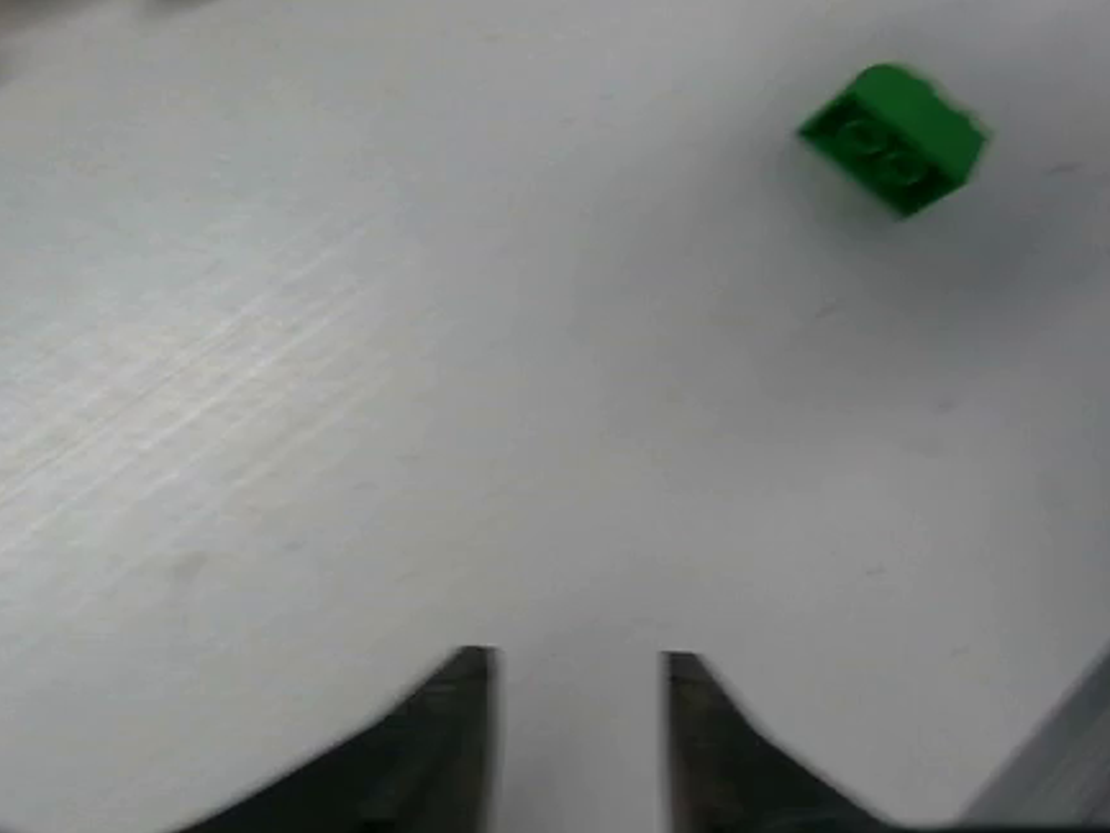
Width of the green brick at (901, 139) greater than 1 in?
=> Yes.
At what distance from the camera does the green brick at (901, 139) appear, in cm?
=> Approx. 30.4 cm.
